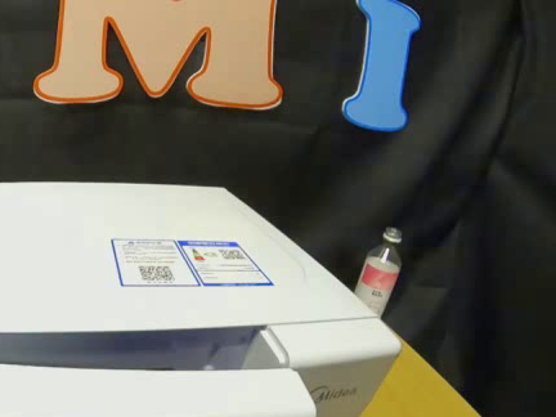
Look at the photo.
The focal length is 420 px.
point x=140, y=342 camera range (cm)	15.9
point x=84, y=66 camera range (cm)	49.7
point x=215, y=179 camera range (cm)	62.7
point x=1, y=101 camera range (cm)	47.1
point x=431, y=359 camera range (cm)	94.2
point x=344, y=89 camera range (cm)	66.3
